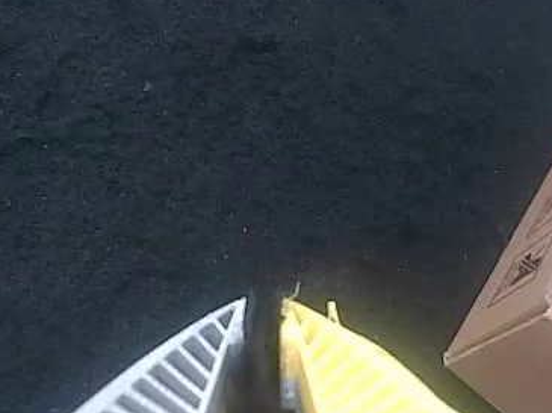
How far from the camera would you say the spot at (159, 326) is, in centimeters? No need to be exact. 18
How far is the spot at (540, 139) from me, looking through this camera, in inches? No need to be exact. 10
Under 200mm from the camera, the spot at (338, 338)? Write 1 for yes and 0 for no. 1
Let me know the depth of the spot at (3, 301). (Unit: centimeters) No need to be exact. 17
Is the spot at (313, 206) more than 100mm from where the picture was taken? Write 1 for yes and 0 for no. 1
